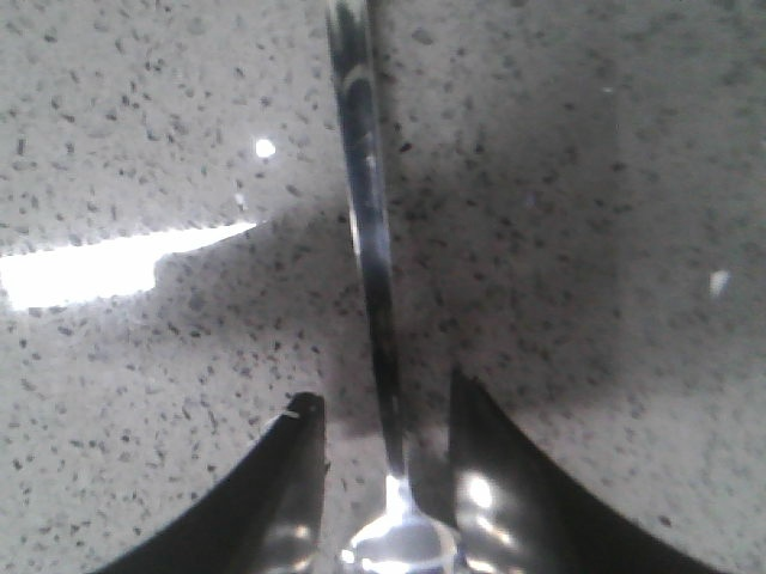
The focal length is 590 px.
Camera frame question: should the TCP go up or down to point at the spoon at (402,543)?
down
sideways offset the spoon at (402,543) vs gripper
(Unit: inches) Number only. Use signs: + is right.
+0.1
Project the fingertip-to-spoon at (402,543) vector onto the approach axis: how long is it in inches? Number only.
0.5
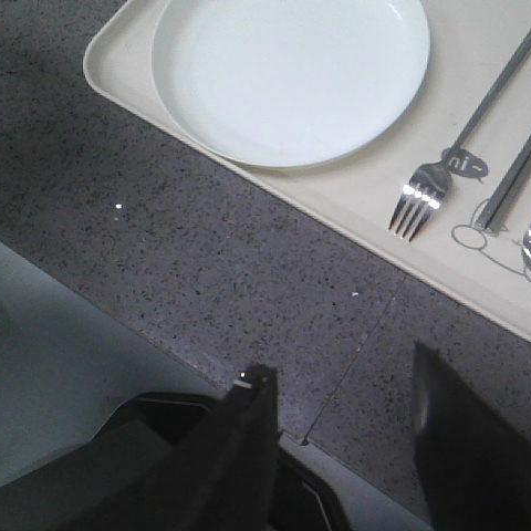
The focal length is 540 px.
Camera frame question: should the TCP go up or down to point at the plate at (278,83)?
up
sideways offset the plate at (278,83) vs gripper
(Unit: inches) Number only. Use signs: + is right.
-1.8
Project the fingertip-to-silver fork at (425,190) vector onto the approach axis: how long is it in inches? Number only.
9.0
